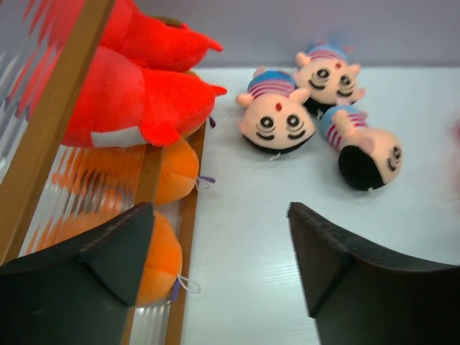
Query: Horizontally in the image, is the plush toy near (277, 125) on the left or the right of the red toy near (157, 46)?
Result: right
Query: On screen, must the plush toy near (277, 125) move down or up to reach the red toy near (157, 46)?
Result: up
Query: Would the fingertips stop short of the red toy near (157, 46) with the gripper advancing 10 cm?
Result: yep
